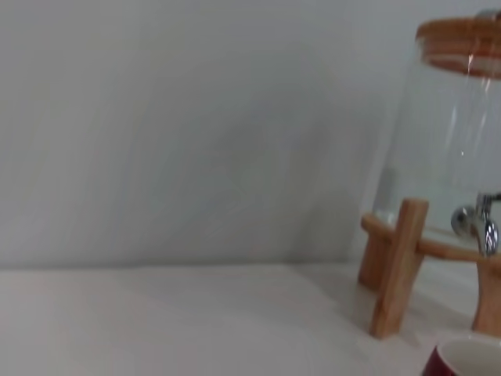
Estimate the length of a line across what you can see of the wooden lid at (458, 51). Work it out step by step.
True size ≈ 5.3 cm
Edge pixels: (458, 18), (458, 72)
Size in the image = 72 - 18 = 54 px
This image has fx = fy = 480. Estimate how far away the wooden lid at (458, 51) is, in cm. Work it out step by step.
Depth = focal length * true size / size in the image = 480 * 5.3 / 54 = 47.1 cm
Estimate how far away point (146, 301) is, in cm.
44.1
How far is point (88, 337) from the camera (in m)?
0.36
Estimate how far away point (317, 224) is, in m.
0.65
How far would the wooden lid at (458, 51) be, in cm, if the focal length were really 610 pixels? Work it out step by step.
Depth = focal length * true size / size in the image = 610 * 5.3 / 54 = 59.9 cm
